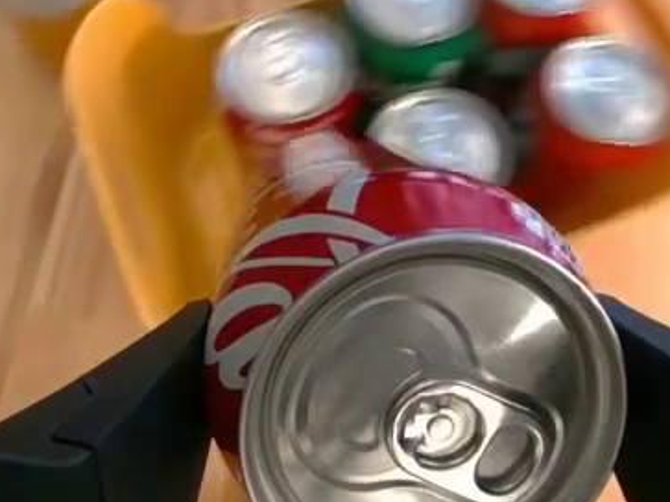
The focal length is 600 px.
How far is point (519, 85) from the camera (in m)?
0.280
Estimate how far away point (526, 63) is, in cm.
28.0
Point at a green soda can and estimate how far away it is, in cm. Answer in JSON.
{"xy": [414, 28], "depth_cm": 27.4}
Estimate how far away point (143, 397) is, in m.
0.072
